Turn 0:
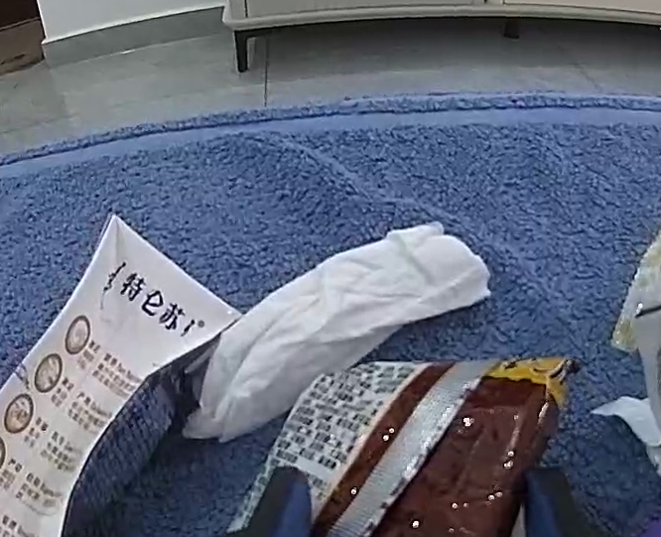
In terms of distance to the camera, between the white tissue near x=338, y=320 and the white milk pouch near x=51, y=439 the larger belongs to the white tissue.
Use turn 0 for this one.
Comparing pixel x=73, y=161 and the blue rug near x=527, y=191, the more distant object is pixel x=73, y=161.
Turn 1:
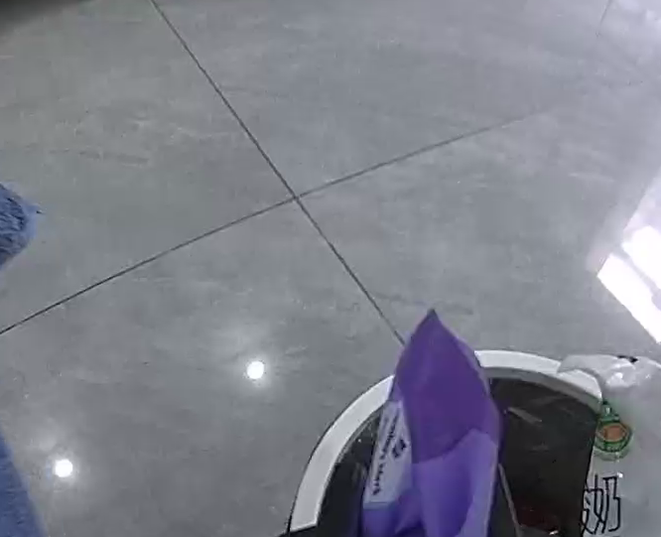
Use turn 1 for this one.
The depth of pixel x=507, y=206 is 84.2 cm.
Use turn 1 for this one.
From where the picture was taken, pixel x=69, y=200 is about 82.9 cm away.
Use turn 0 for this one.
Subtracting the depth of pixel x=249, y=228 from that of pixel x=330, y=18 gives 114.8 cm.
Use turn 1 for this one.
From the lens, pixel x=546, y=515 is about 44.6 cm away.
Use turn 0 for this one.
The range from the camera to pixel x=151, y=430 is 16.4 cm.
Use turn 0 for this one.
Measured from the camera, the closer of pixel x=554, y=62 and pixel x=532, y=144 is pixel x=532, y=144.
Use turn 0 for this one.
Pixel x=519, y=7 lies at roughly 141.6 cm from the camera.
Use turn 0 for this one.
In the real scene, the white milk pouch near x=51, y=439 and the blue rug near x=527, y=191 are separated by 22.2 cm, point to point.
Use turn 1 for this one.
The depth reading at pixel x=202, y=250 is 77.3 cm.
